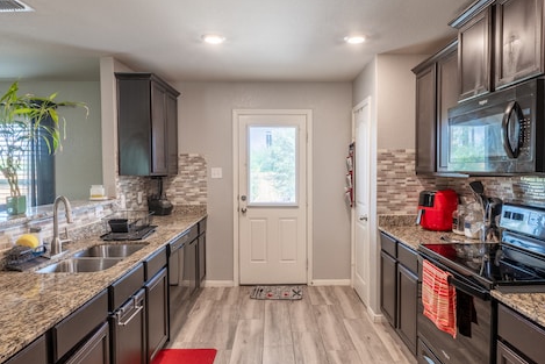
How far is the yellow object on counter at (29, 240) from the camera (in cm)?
196.1
